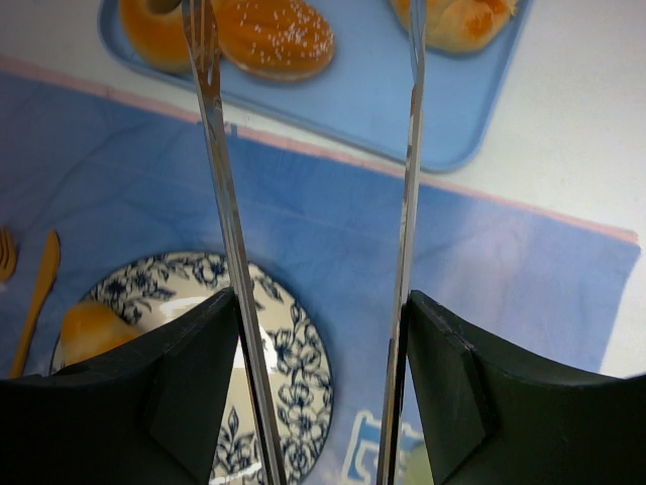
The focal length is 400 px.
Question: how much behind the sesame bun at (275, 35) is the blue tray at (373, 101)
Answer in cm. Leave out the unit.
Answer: 4.8

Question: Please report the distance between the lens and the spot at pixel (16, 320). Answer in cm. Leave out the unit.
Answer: 31.8

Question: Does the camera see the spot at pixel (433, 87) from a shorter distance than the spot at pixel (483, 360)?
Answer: nope

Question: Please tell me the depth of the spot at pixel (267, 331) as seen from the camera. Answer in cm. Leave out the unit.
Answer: 30.9

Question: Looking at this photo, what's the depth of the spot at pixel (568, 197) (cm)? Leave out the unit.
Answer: 30.8

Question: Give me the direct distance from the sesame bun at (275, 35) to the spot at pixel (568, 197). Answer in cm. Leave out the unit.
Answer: 25.0

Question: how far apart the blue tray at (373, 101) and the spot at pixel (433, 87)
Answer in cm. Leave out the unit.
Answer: 4.7

